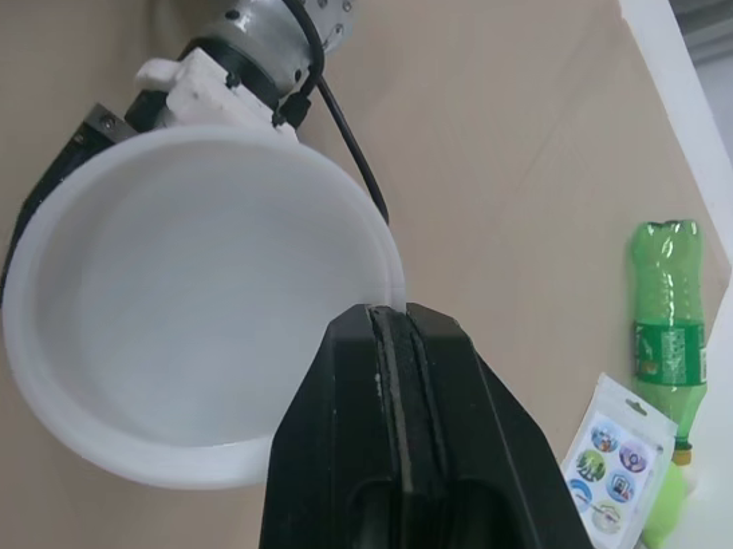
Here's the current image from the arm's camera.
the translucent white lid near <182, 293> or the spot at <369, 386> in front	The spot at <369, 386>
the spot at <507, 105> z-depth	44.0 centimeters
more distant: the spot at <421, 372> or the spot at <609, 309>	The spot at <609, 309>
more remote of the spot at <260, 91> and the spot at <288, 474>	The spot at <260, 91>
